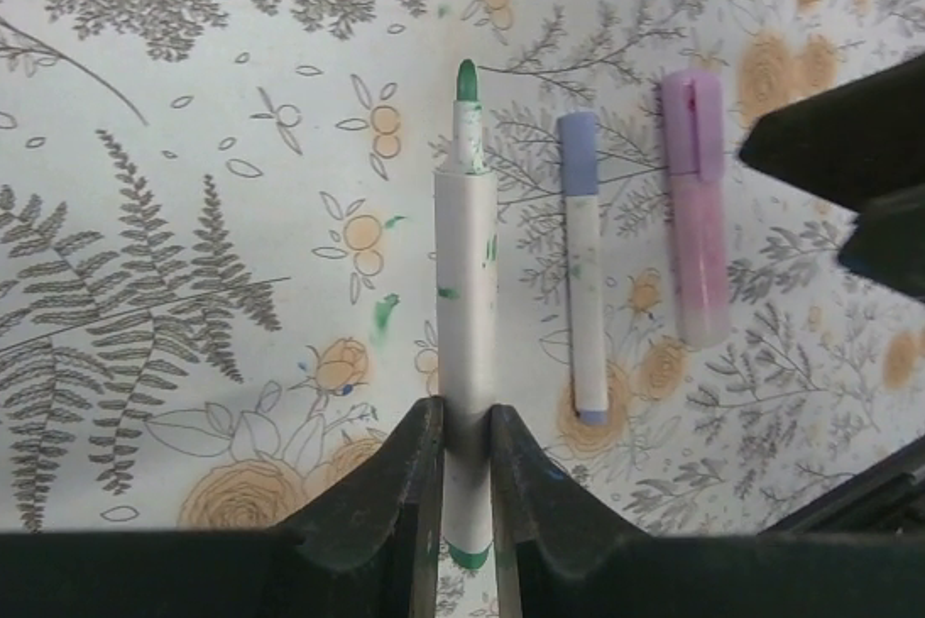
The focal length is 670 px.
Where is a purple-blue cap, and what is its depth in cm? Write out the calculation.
Position in the image: (577, 127)
Edge pixels: (577, 112), (579, 195)
Size in pixels = sqrt((579 - 577)^2 + (195 - 112)^2) = 83 px
Physical size: about 3.0 cm
Depth = focal length * physical size / size in pixels = 670 * 3.0 / 83 = 24.2 cm
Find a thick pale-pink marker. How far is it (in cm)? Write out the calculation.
Position in the image: (690, 92)
Edge pixels: (689, 70), (711, 347)
Size in pixels = sqrt((711 - 689)^2 + (347 - 70)^2) = 278 px
Physical size: about 11.8 cm
Depth = focal length * physical size / size in pixels = 670 * 11.8 / 278 = 28.4 cm
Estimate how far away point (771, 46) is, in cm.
30.6
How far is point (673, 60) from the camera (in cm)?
27.4
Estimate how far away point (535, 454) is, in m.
0.11
